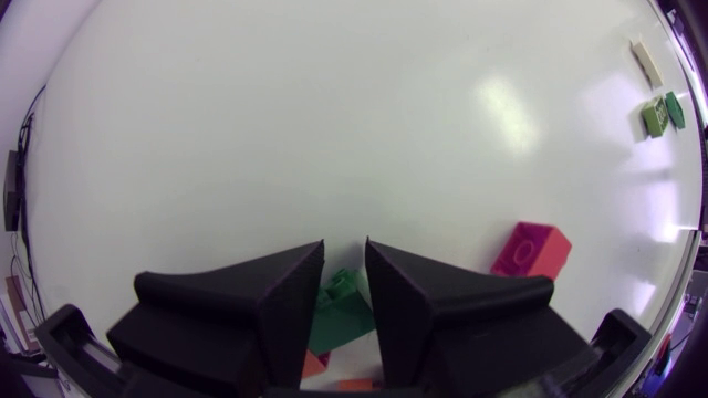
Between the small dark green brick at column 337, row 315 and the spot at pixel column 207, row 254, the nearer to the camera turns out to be the small dark green brick at column 337, row 315.
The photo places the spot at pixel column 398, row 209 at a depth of five inches.
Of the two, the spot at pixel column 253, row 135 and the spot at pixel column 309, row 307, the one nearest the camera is the spot at pixel column 309, row 307.
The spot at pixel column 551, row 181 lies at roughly four inches from the camera.
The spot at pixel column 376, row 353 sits four inches from the camera.
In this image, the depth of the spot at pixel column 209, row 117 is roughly five inches.
